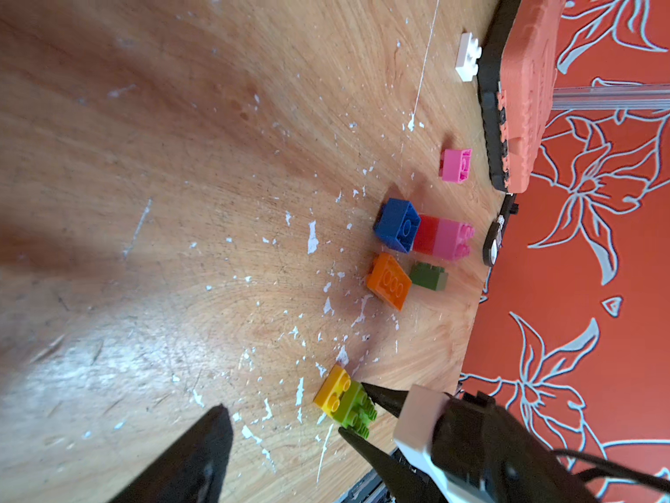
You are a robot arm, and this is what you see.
Moving straight along its axis, the tool tip reaches the level of the green brick seen at (428, 275) after 20.7 cm.
In the tool frame, the blue brick seen at (399, 223) is offset from the fingertips by 3.3 cm right, 0.6 cm up and 14.9 cm forward.
Looking through the camera, the yellow lego brick seen at (338, 383) is about 23.4 cm away.
Relative to the gripper, the yellow lego brick seen at (338, 383) is on the left.
